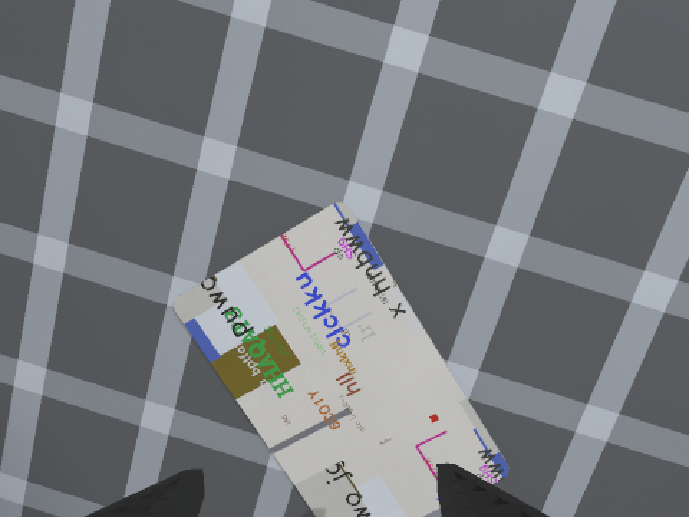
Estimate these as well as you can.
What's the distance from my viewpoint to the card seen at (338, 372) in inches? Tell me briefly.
Maybe 6.9 inches.
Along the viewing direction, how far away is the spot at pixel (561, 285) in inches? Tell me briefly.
The camera is 6.4 inches from the spot at pixel (561, 285).
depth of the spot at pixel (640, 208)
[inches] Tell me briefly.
Somewhere near 6.1 inches.
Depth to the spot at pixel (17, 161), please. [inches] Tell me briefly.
Looks like 6.7 inches.
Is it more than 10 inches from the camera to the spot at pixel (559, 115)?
no
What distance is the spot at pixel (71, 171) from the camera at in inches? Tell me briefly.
That's 6.7 inches.
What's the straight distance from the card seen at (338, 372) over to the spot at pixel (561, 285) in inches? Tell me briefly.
I get 2.4 inches.
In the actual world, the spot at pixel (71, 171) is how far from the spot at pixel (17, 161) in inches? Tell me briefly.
0.6 inches or so.
